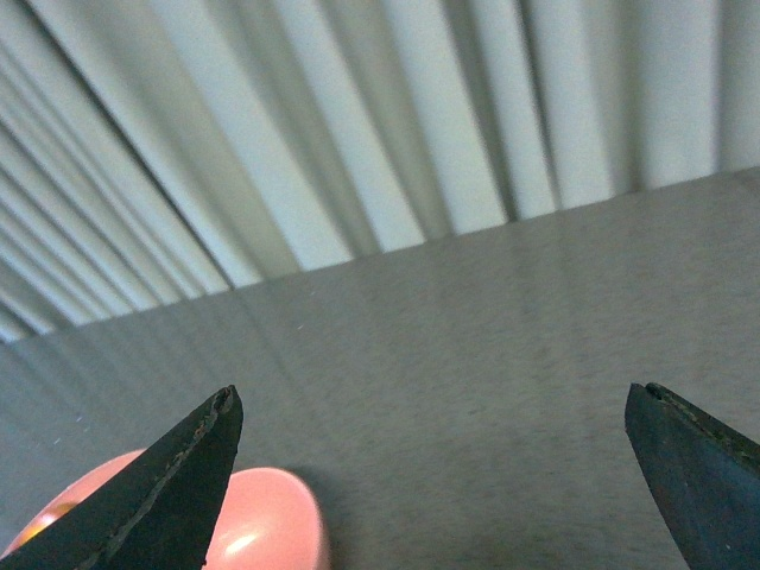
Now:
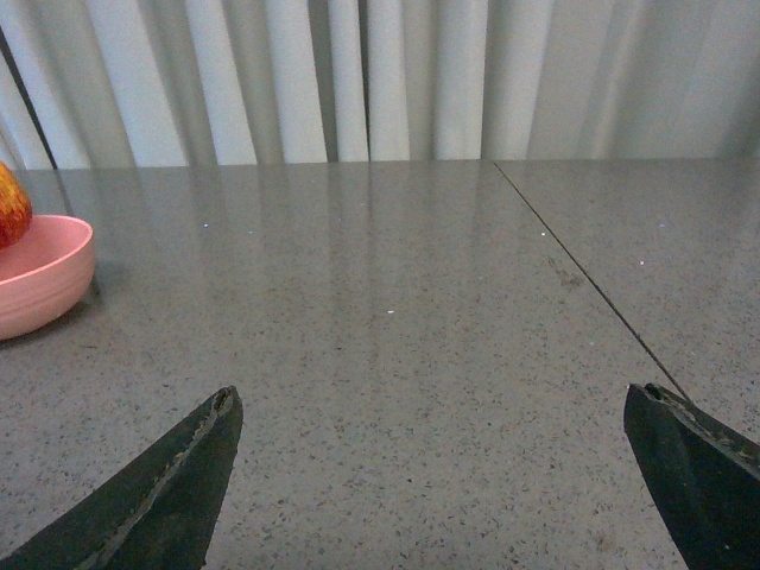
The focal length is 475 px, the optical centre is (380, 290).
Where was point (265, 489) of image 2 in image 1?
out of view
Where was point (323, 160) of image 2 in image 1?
[502, 222]
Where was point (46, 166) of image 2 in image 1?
[224, 288]
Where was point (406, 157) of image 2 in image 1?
[608, 195]
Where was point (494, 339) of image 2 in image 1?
out of view
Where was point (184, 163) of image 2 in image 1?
[348, 257]
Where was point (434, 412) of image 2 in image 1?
out of view
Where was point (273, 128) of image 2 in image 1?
[435, 196]
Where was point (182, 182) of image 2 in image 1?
[354, 293]
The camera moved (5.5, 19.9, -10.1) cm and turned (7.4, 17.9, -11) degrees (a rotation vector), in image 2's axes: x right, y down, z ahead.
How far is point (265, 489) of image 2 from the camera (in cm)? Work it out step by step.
Same point in image 1: out of view, so can't triangulate
Depth by eye ~ 22.2 cm
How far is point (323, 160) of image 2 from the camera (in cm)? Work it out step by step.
Same point in image 1: (502, 222)
Lens distortion: small
Corrected for the turn = (502, 222) rotated by (-7.4, -17.9, 11) degrees = (356, 295)
Disparity in y = 295 - 160 = 135 px
Pixels from centre = 295 - 290 = 5 px
Depth = (focal length * move down - pixels from centre * move ahead) / disparity = (475 * 19.9 - 5 * (-10.1)) / 135 = (9452.5 - (-50.5)) / 135 = 9503 / 135 = 70.4 cm
